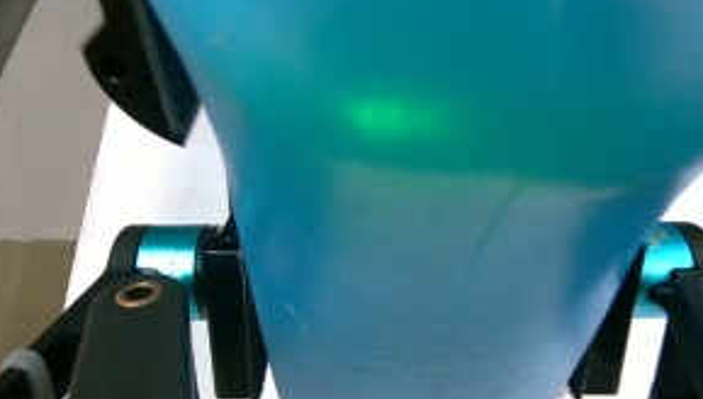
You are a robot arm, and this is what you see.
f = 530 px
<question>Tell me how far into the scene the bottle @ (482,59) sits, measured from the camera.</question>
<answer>The bottle @ (482,59) sits about 41 mm away.</answer>
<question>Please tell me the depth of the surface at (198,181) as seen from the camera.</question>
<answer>I'd say 300 mm.</answer>
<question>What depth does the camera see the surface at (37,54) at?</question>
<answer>It's about 1271 mm away.</answer>
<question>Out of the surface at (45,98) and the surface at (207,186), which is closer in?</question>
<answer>the surface at (207,186)</answer>
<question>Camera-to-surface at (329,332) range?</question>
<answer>68 mm from the camera.</answer>
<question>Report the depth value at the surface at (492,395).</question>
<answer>Estimated at 76 mm.</answer>
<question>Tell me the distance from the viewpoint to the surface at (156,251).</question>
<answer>The surface at (156,251) sits about 84 mm away.</answer>
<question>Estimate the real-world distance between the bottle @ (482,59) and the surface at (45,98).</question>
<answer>Approximately 1379 mm.</answer>
